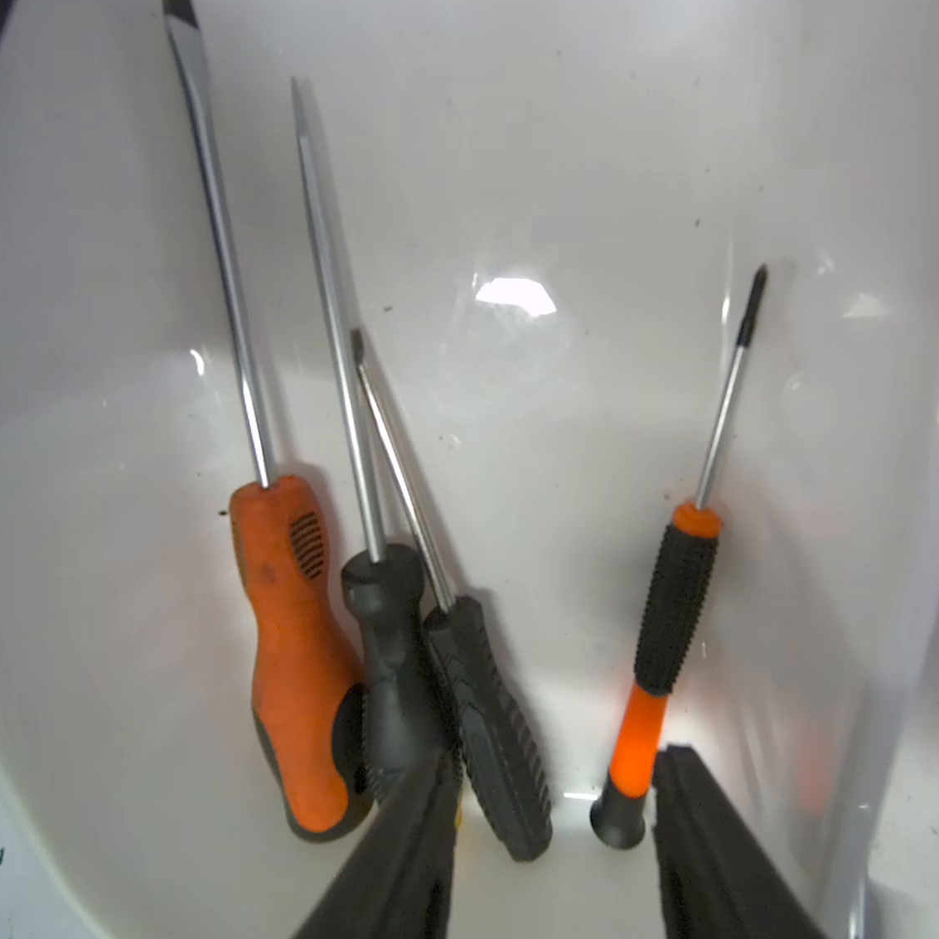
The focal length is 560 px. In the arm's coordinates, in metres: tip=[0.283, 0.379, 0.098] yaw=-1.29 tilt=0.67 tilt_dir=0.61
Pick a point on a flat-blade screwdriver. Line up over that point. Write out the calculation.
Flat-blade screwdriver: at (688, 548)
Going straight down, the gripper lands at: (610, 701)
Gap right in the image ≈ 0.022 m
Gap up in the image ≈ 0.038 m
Image right, in the arm's axes = (cos(yaw), sin(yaw)) = (cos(-1.29), sin(-1.29)) = (0.277, -0.961)
Image up, in the arm's axes = (-sin(yaw), cos(yaw)) = (0.961, 0.277)
Move = gap right × image right + gap up × image up = 0.022 × (0.277, -0.961) + 0.038 × (0.961, 0.277) = (0.043, -0.011) m
Goal = tip + move = (0.283, 0.379) + (0.043, -0.011) = (0.326, 0.368) m
Length of the move = √(0.043² + (-0.011)²) = 0.044 m
Already lined up (within 0.02 m)? 0.044 ≥ 0.02, so no
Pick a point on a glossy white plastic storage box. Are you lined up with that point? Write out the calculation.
Glossy white plastic storage box: at (588, 144)
Going straight down, the gripper lands at: (610, 701)
Gap right in the image ≈ 0.005 m (measured parallel to the ground, though from here the point appears left of the landing spot)
Gap up in the image ≈ 0.115 m
Image right, in the arm's axes = (cos(yaw), sin(yaw)) = (cos(-1.29), sin(-1.29)) = (0.277, -0.961)
Image up, in the arm's axes = (-sin(yaw), cos(yaw)) = (0.961, 0.277)
Move = gap right × image right + gap up × image up = 0.005 × (0.277, -0.961) + 0.115 × (0.961, 0.277) = (0.112, 0.027) m
Goal = tip + move = (0.283, 0.379) + (0.112, 0.027) = (0.395, 0.406) m
Length of the move = √(0.112² + 0.027²) = 0.115 m
Lined up (within 0.02 m)? 0.115 ≥ 0.02, so no
